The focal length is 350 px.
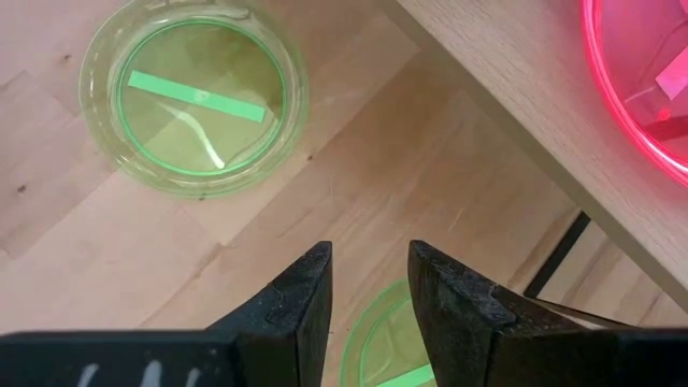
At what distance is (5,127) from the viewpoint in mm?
236

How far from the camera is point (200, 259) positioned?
0.252 m

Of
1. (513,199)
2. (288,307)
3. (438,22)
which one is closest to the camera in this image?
(288,307)

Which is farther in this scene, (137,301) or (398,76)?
(398,76)

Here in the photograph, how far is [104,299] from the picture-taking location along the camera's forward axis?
0.782ft

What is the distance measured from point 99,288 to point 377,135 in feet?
0.755

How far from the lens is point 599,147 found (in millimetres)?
146

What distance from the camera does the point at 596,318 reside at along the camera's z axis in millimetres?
288

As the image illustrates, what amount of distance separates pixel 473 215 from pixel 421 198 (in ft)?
0.154

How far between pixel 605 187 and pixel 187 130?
10.14 inches

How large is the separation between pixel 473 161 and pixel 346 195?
112 millimetres

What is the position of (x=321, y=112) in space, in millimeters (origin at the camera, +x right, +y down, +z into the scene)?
(-20, -67, 275)

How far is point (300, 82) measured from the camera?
27.3 centimetres

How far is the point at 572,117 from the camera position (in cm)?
14.4

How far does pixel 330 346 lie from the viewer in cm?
26.1

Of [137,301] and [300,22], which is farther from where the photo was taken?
[300,22]

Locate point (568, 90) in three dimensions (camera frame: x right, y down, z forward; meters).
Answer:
(0.093, -0.045, 0.145)
